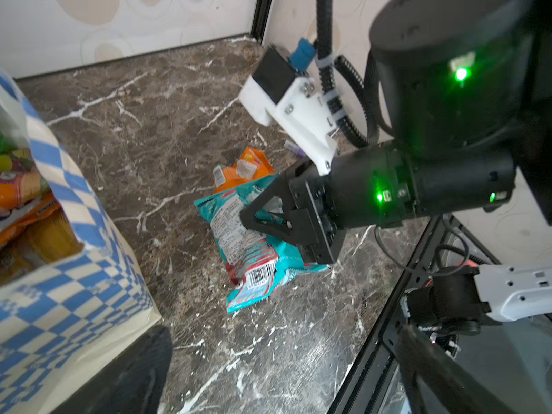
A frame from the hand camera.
Query: How much deeper does pixel (158,61) sit in the image than pixel (509,123)?
A) 80.2 centimetres
B) 43.2 centimetres
C) 276.7 centimetres
D) 148.9 centimetres
Result: B) 43.2 centimetres
Query: i need the depth for pixel (315,276)
A) 108.7 centimetres
B) 41.5 centimetres
C) 67.2 centimetres
Result: B) 41.5 centimetres
Query: How far off is pixel (254,163) from whoever took this picture?
A) 81.3 centimetres
B) 42.1 centimetres
Result: B) 42.1 centimetres
Query: distance camera pixel (371,363)
A) 25.6 centimetres
B) 37.8 centimetres
Result: B) 37.8 centimetres
